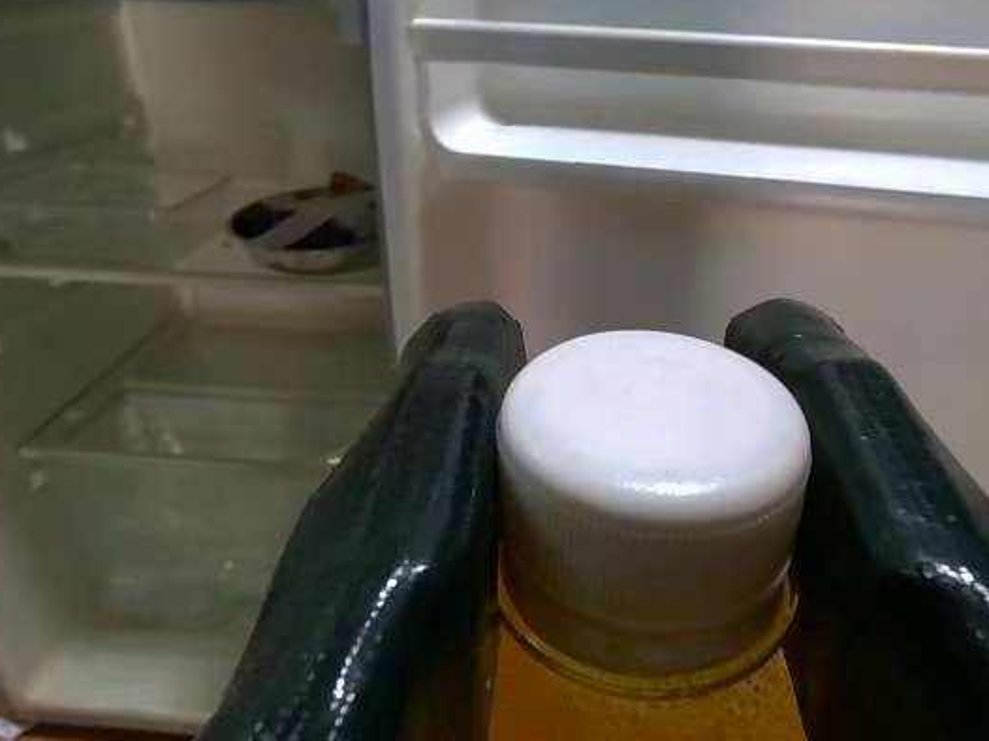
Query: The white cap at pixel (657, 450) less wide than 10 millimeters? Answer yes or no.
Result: no
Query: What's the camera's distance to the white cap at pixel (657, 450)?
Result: The depth is 6.4 centimeters.
